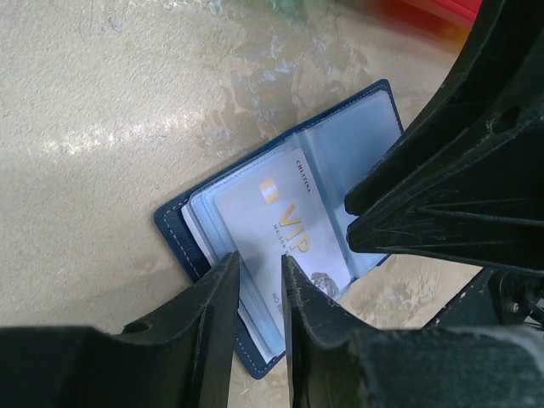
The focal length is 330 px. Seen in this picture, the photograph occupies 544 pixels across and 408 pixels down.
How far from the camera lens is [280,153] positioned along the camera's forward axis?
0.164m

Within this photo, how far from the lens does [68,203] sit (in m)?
0.123

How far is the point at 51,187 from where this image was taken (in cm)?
11.9

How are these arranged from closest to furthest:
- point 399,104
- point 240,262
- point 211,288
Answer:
1. point 211,288
2. point 240,262
3. point 399,104

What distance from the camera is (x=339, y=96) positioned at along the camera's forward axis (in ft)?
0.646

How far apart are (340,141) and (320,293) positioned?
4.24 inches

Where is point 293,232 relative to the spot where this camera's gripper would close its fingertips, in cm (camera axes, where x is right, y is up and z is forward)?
(1.6, 1.1, 2.3)

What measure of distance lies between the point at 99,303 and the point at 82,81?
0.282 ft

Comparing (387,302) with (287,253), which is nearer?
(287,253)

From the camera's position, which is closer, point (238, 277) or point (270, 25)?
point (238, 277)

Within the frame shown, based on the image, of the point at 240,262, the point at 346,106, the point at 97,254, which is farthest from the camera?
the point at 346,106

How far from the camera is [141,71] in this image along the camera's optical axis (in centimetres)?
13.4

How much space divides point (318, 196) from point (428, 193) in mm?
62

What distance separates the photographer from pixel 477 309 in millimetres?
306

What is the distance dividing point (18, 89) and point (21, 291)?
70 millimetres

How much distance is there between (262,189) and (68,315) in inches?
3.69

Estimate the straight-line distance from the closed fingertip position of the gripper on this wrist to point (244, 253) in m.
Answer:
0.011

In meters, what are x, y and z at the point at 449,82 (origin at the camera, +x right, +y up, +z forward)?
(0.074, 0.053, 0.141)

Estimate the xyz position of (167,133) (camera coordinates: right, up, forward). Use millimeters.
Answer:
(-47, 31, 142)

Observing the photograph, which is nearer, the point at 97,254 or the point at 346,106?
the point at 97,254

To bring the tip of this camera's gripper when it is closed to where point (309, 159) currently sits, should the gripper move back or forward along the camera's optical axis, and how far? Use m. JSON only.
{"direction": "forward", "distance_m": 0.026}

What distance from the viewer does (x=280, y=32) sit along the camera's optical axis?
0.560ft

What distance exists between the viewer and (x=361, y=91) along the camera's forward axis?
0.192 meters

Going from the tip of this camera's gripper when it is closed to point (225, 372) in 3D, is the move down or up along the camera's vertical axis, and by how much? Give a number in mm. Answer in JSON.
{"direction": "down", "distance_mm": 31}

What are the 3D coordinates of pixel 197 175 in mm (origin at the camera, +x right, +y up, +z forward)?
(-36, 14, 151)

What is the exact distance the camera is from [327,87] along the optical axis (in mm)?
191

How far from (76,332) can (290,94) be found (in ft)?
0.533
